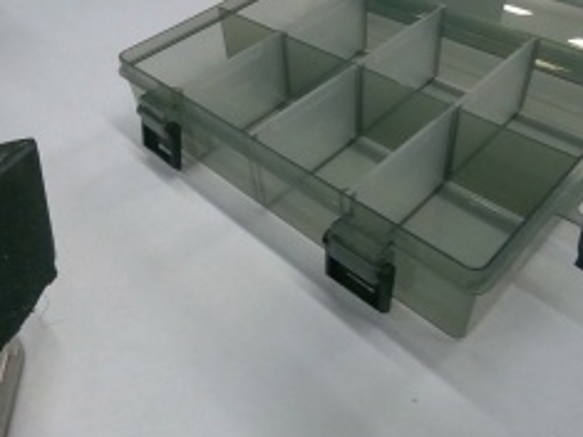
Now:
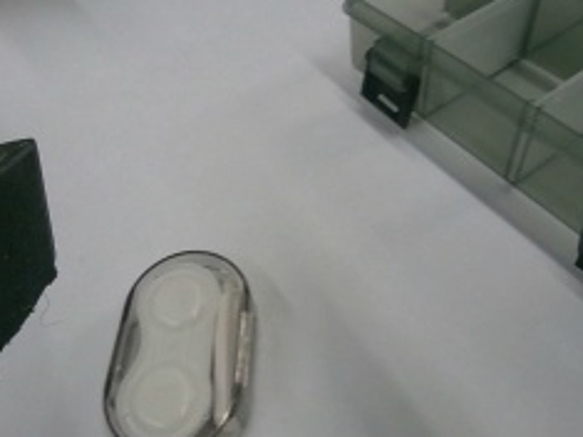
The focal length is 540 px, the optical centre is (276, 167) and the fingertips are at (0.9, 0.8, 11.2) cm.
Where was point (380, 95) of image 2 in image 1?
[159, 144]
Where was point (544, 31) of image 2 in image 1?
[298, 73]
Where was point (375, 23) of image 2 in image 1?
[144, 83]
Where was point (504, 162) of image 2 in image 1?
[255, 189]
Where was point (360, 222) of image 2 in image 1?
[132, 256]
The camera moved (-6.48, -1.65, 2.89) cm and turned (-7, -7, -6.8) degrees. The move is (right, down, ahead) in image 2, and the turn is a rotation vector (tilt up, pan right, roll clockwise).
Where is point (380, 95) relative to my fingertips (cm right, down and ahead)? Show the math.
Same point in image 1: (159, 144)
Lens distortion: small
Corrected for the turn = (159, 144) rotated by (7, 7, 6.8) degrees = (233, 69)
Shift in x = 233 - 380 = -147 px
Pixels from centre = 233 - 276 = -43 px
Depth = (focal length * move right - pixels from centre * move ahead) / shift = (540 * (-6.48) - (-43) * 2.89) / (-147) = (-3499.2 - (-124.27)) / (-147) = -3374.93 / (-147) = 23.0 cm
Right of the camera = (x - centre x) * depth / focal length = (380 - 276) * 23.0 / 540 = 4.4 cm
Down from the camera = (y - centre y) * depth / focal length = (95 - 167) * 23.0 / 540 = -3.1 cm
From the fingertips = (right, down, depth) - fingertips = (4.4, -3.1, 23.0) - (0.9, 0.8, 11.2) = (3.5, -3.9, 11.8) cm
Is that point where the fingertips would close? no
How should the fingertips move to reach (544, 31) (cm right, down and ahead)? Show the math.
Same point in image 1: (298, 73)
Lens distortion: small
Corrected for the turn = (298, 73) rotated by (7, 7, 6.8) degrees = (382, 9)
Shift in x = 382 - 544 = -162 px
Pixels from centre = 382 - 276 = 106 px
Depth = (focal length * move right - pixels from centre * move ahead) / shift = (540 * (-6.48) - 106 * 2.89) / (-162) = (-3499.2 - 306.34) / (-162) = -3805.54 / (-162) = 23.5 cm
Right of the camera ~ 11.8 cm
Down from the camera ~ -6.0 cm
From the fingertips = (right, down, depth) - fingertips = (11.8, -6.0, 23.5) - (0.9, 0.8, 11.2) = (10.9, -6.8, 12.3) cm
Is that point where the fingertips would close? no
